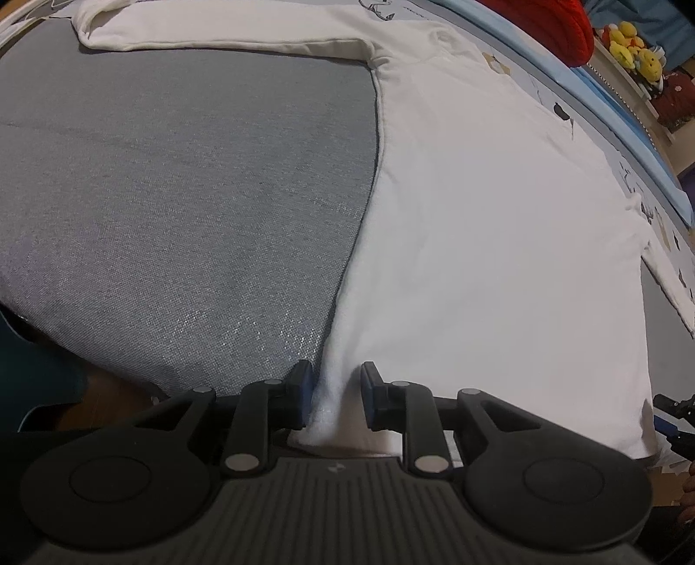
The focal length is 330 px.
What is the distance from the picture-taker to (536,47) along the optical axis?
51.2 centimetres

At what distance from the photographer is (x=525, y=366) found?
213mm

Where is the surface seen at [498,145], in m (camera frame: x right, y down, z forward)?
(0.174, -0.159, 0.298)

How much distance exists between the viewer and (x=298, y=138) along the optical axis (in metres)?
0.218

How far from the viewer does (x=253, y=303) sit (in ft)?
0.566

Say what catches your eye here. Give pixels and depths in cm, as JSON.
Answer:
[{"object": "white shirt", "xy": [499, 243], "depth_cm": 24.5}]

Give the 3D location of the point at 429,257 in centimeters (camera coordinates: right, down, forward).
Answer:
(6.2, -2.3, 21.5)

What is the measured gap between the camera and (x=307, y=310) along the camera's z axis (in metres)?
0.180

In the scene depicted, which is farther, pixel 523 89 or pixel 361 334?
pixel 523 89

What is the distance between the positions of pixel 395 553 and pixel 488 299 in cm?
21.1

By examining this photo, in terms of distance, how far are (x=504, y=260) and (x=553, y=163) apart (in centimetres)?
21.3

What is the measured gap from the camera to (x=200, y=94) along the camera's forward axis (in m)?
0.208

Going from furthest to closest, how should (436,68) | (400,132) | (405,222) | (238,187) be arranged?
(436,68)
(400,132)
(405,222)
(238,187)

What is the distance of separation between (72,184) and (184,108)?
10.2 centimetres

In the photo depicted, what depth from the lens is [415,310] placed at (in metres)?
0.199

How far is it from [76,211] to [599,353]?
1.524ft

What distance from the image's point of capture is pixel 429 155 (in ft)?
0.831

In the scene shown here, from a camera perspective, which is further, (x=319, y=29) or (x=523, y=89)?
(x=523, y=89)
